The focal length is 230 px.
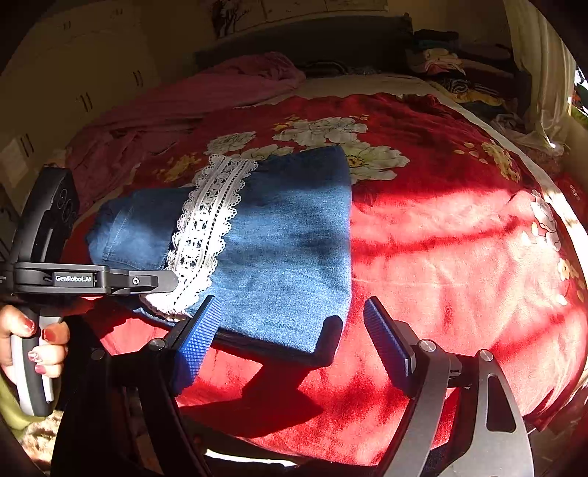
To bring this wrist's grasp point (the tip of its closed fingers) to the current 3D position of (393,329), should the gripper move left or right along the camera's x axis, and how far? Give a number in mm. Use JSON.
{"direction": "right", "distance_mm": 40}

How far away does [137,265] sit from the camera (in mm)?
205

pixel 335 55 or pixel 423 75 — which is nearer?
pixel 423 75

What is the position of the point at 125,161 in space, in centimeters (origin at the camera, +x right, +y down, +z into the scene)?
(-53.2, -25.5, 54.3)

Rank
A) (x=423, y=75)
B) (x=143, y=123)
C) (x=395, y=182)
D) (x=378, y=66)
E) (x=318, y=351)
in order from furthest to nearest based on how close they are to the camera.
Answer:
(x=378, y=66) → (x=423, y=75) → (x=143, y=123) → (x=395, y=182) → (x=318, y=351)

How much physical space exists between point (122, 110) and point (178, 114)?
234 millimetres

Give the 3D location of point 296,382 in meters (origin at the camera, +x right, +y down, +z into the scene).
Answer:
(0.003, 0.091, 0.125)

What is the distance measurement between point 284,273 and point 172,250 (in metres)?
0.118

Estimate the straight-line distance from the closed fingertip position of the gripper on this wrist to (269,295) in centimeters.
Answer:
3.0

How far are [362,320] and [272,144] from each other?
32.3cm

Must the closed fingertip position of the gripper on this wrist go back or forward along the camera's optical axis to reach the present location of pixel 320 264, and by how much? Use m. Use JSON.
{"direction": "forward", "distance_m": 0.034}

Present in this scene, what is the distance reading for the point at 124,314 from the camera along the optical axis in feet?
0.609

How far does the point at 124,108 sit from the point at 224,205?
0.784m

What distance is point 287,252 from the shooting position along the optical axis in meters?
0.175

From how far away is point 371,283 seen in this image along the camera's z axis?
15.1cm

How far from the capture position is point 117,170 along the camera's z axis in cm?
53.5

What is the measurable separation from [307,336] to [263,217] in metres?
0.115

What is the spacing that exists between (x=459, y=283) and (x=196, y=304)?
195mm

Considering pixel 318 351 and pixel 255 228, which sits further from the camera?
pixel 255 228

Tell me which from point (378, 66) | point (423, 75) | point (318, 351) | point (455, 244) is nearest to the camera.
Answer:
point (318, 351)

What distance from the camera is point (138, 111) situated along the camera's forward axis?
57.0 cm

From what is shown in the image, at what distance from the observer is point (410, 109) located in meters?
0.417

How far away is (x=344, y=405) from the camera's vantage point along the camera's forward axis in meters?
0.109

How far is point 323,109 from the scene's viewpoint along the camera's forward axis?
19.74 inches

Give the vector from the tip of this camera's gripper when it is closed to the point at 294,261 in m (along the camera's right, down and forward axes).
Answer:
(0.001, -0.021, 0.039)

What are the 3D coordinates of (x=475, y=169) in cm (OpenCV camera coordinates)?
(23.8, -9.3, 20.9)

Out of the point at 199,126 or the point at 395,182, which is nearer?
the point at 395,182
